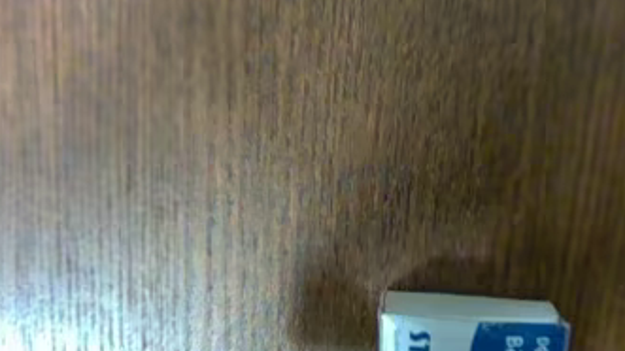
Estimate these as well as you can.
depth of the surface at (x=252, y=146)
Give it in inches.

I'd estimate 4.4 inches.

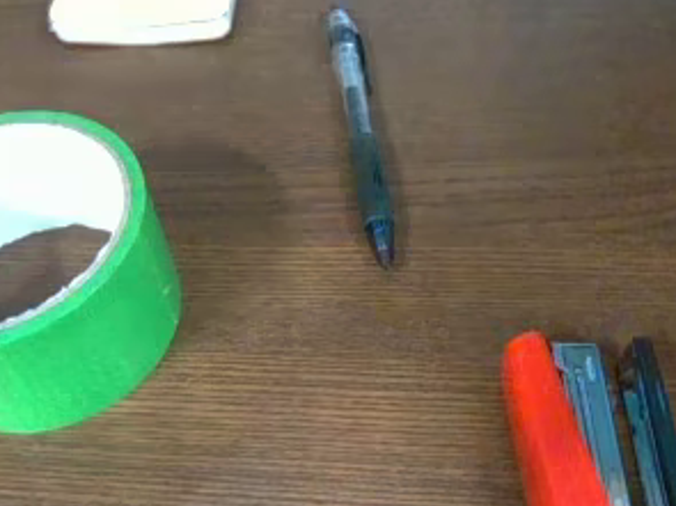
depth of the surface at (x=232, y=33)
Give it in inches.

I'd estimate 13.3 inches.

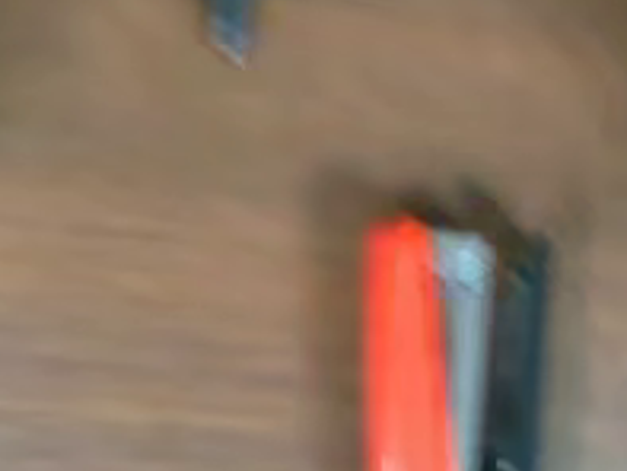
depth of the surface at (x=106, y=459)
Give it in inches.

I'd estimate 9.4 inches.

